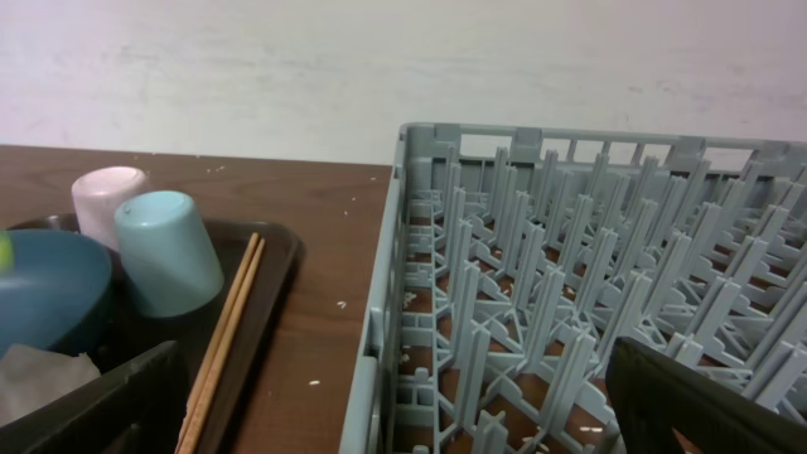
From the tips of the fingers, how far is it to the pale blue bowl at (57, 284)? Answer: approximately 37.4 cm
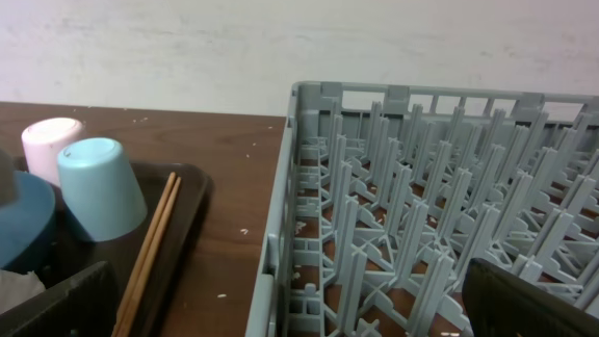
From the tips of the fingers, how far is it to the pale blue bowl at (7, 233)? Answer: approximately 36.0 cm
